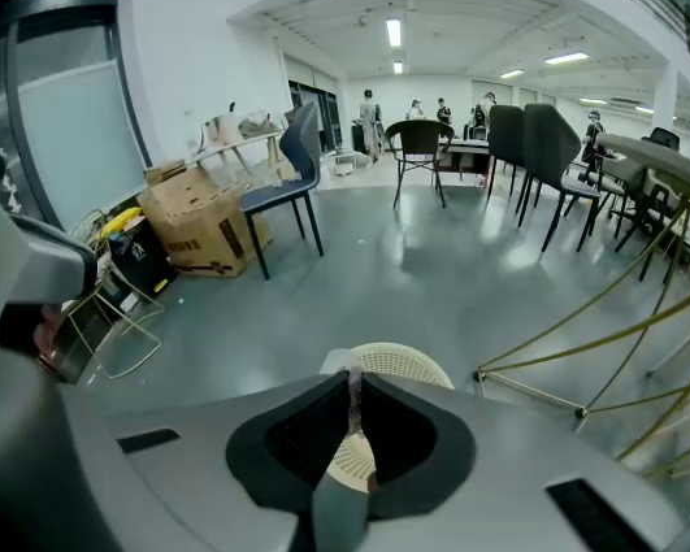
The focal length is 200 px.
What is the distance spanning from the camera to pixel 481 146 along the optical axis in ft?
5.04

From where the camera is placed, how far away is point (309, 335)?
2.605ft

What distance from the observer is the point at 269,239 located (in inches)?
58.46

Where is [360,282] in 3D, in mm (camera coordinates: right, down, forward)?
(79, 33, 985)

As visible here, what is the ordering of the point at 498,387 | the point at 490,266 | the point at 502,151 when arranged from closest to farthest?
the point at 498,387 → the point at 490,266 → the point at 502,151

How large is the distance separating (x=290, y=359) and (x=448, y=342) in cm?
61.4

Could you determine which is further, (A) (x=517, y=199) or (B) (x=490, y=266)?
(A) (x=517, y=199)

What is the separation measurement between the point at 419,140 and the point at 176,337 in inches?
79.83

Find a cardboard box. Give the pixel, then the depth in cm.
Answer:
(195, 233), 102.0 cm

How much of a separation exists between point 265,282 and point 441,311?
0.95m

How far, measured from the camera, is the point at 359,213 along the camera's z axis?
64.11 inches

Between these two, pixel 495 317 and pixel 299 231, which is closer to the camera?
pixel 495 317

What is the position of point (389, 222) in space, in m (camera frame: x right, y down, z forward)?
(0.332, -0.404, 1.423)

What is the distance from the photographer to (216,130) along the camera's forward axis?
44.96 inches

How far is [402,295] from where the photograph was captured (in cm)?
87.5

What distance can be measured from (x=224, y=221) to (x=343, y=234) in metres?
0.80

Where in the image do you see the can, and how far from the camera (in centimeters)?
(394, 364), 41.3 centimeters

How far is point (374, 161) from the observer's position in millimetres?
4739

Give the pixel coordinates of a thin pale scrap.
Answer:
[354,400]

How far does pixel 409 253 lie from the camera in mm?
1101
